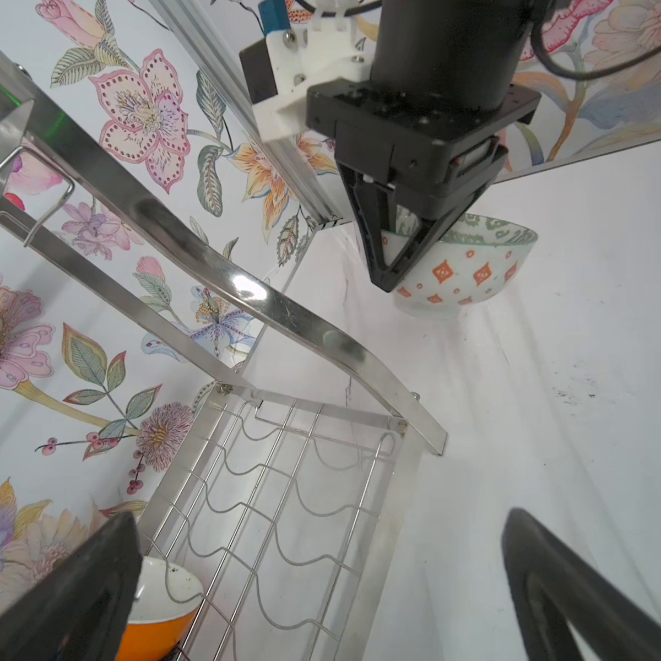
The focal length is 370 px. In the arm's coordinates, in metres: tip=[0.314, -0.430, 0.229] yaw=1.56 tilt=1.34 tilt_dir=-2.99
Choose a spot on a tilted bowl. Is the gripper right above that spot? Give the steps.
Tilted bowl: pixel (467, 268)
Going straight down, the gripper lands at: (536, 653)
Error right in the image ≈ 0.056 m (measured parallel to the ground, though from here the point appears left of the landing spot)
Error up in the image ≈ 0.125 m
Image right, in the arm's axes = (cos(yaw), sin(yaw)) = (cos(1.56), sin(1.56)) = (0.011, 1.000)
Image up, in the arm's axes = (-sin(yaw), cos(yaw)) = (-1.000, 0.011)
Move = error right * image right + error up * image up = 0.056 * (0.011, 1.000) + 0.125 * (-1.000, 0.011) = (-0.124, 0.057) m
New position = tip + move = (0.314, -0.430) + (-0.124, 0.057) = (0.190, -0.373) m
Distance to move = sqrt((-0.124)^2 + 0.057^2) = 0.136 m
Lined up (within 0.02 m)? 0.136 >= 0.02, so no
